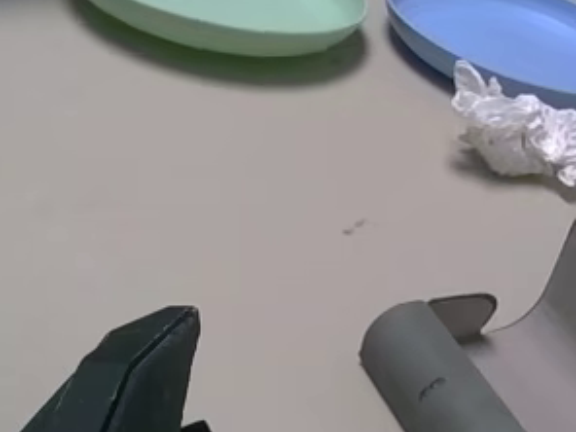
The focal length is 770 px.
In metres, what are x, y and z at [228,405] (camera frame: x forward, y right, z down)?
(0.238, -0.019, 0.060)

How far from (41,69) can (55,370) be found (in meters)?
0.19

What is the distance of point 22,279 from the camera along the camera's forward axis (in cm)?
26.3

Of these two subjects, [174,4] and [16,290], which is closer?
[16,290]

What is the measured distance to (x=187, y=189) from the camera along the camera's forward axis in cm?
32.4

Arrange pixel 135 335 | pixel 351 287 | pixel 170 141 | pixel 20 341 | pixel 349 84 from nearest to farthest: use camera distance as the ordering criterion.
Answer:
1. pixel 135 335
2. pixel 20 341
3. pixel 351 287
4. pixel 170 141
5. pixel 349 84

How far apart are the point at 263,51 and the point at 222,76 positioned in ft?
0.09

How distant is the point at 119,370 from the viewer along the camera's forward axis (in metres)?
0.10

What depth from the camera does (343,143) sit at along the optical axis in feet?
1.26

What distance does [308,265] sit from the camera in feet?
0.99

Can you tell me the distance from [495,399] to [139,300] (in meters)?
0.12

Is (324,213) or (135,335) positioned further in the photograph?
(324,213)

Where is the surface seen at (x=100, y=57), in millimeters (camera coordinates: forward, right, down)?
(398, -95, -80)

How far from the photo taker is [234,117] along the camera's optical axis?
381mm

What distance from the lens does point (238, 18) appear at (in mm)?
475

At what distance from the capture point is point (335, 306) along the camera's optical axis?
286mm

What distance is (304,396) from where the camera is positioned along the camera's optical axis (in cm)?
24.8

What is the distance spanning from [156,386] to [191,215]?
21.3 cm

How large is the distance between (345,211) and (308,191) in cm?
1.9

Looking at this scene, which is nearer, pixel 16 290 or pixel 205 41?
pixel 16 290

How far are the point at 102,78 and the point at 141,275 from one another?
0.14m

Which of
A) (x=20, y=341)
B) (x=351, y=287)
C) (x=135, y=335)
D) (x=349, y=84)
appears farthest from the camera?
(x=349, y=84)

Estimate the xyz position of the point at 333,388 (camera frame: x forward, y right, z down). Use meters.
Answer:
(0.253, 0.015, 0.058)
